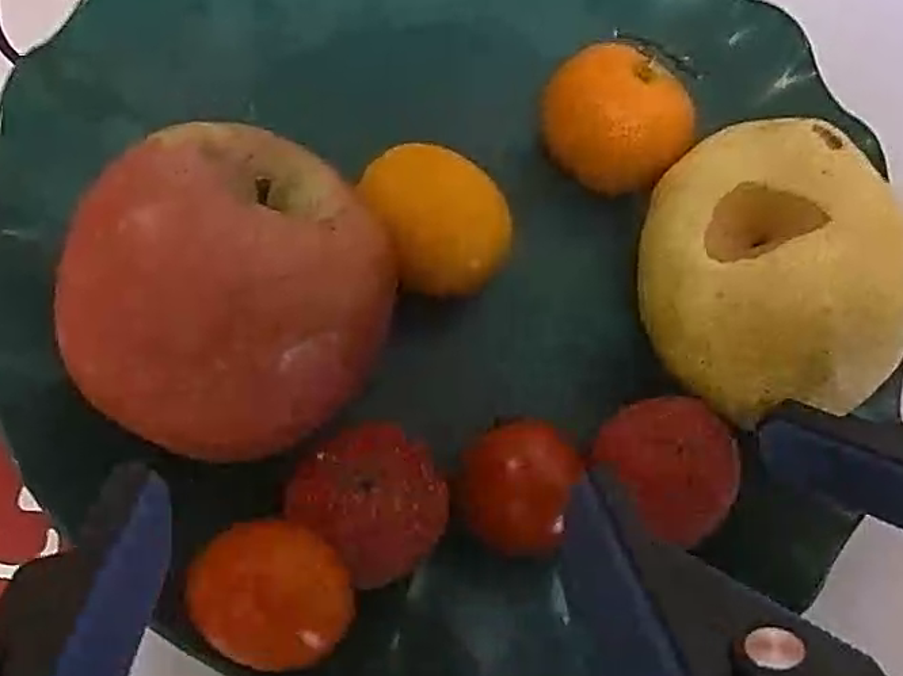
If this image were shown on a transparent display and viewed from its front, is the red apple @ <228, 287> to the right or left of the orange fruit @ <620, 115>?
left
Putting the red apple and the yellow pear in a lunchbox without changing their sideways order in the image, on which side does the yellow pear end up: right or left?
right
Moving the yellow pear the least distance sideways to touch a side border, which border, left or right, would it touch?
right
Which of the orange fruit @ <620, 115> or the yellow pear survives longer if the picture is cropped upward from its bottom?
the orange fruit
